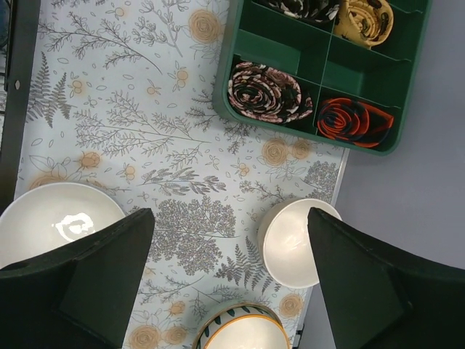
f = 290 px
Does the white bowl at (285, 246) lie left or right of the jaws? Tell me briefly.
Easy: right.
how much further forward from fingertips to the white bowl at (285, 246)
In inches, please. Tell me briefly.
4.2 in or so.
